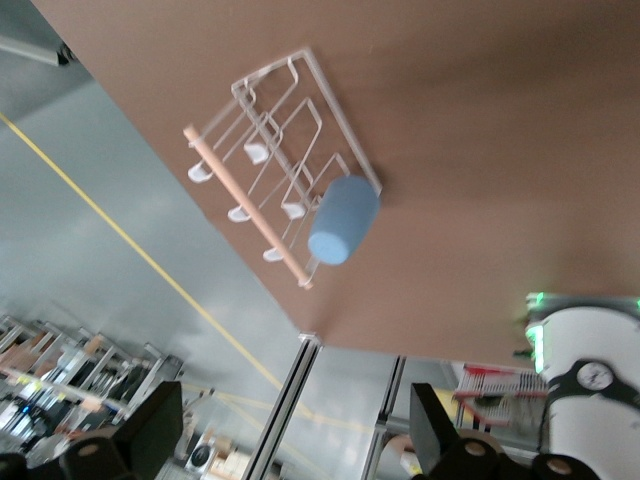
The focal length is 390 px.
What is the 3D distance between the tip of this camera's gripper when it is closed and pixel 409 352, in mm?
810

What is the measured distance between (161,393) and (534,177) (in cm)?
48.5

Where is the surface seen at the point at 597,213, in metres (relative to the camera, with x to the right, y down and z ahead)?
(0.344, -0.039, 0.481)

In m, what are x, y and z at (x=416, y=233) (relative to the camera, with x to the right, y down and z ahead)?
(0.149, -0.017, 0.620)

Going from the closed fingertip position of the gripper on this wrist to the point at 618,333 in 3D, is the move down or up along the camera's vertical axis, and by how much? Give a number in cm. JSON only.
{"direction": "down", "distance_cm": 6.8}

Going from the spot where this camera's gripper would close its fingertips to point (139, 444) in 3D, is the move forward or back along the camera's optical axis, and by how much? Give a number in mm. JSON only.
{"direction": "back", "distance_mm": 48}

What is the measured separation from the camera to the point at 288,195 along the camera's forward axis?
0.650 meters

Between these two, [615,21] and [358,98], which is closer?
[615,21]

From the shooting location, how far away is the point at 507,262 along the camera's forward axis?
595mm

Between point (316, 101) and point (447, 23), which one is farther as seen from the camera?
point (316, 101)

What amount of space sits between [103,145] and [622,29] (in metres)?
2.468

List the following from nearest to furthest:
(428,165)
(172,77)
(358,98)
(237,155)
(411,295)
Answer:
(358,98), (428,165), (172,77), (237,155), (411,295)

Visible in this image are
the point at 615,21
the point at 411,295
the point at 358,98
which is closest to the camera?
the point at 615,21

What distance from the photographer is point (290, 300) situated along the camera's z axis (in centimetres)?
94.5

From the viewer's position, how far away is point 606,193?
457mm

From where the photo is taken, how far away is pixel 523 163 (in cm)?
46.9

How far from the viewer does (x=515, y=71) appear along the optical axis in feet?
1.304

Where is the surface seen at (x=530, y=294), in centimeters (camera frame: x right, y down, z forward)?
(33.7, 8.2, 62.7)

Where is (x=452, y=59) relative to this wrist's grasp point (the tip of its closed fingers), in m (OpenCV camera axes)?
(0.148, -0.259, 0.246)

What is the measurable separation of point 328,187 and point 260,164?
137 mm

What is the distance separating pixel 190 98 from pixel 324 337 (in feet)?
2.220

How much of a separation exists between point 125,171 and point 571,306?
94.70 inches

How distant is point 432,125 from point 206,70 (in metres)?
0.316

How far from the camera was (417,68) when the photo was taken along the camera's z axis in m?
0.431

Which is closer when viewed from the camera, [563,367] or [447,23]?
[447,23]

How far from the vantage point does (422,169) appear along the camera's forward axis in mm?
528

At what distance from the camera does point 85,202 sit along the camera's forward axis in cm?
275.0
